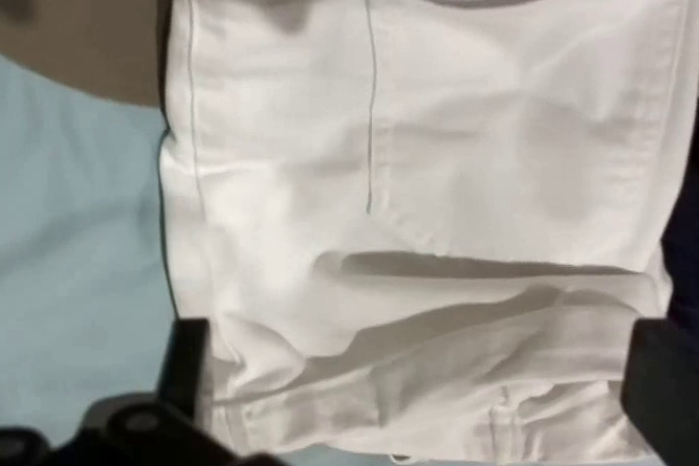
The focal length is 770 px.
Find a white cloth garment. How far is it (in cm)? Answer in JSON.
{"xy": [436, 44], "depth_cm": 31.5}
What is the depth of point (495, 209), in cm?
35.9
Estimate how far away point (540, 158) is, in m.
0.34
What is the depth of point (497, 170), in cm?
35.1
